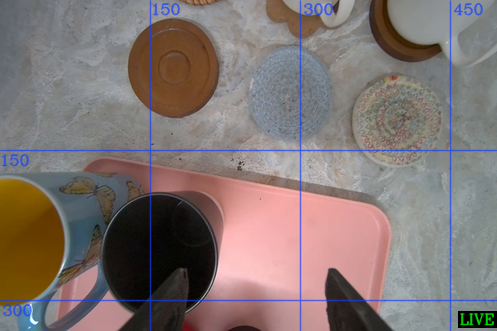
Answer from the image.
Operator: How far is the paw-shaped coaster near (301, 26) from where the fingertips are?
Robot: 26.8 centimetres
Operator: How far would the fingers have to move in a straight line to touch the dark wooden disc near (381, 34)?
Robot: 29.4 centimetres
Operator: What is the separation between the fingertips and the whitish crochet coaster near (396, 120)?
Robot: 25.6 centimetres
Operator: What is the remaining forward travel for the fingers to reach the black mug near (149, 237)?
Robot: 9.0 centimetres
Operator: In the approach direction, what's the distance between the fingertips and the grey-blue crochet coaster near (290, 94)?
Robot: 19.5 centimetres
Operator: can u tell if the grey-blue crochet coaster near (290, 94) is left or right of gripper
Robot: right
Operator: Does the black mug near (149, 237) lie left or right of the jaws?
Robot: left
